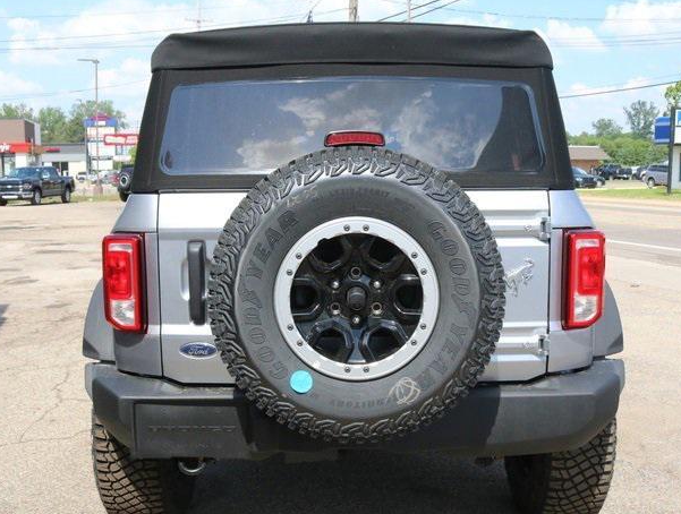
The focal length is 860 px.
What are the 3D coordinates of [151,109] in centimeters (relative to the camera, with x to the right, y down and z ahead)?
(-73, -57, 332)

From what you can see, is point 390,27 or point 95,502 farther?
point 95,502

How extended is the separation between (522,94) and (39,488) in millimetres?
2978

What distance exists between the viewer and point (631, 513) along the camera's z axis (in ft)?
12.7

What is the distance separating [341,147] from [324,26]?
67cm

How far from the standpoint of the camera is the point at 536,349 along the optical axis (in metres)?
3.20

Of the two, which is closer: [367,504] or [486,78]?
[486,78]

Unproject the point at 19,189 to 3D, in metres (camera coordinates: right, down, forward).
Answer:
(-13.97, -2.94, 37.44)

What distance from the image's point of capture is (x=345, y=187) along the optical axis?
2.78m

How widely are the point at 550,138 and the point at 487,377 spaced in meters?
0.94

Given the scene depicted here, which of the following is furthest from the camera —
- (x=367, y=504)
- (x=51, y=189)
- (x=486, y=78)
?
(x=51, y=189)

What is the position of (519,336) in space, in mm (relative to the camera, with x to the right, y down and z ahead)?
(664, 296, 3199)

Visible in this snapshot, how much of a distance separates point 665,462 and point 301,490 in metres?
1.94

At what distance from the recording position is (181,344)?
10.3ft

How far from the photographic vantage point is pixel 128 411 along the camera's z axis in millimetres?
3080

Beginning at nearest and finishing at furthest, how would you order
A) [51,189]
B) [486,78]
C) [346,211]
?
[346,211] < [486,78] < [51,189]

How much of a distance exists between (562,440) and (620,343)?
62 centimetres

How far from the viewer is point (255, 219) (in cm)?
280

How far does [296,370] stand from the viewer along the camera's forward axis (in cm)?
278

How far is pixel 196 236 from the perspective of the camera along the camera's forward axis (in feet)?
10.2

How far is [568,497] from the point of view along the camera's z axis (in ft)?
11.6

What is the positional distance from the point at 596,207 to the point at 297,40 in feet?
95.5
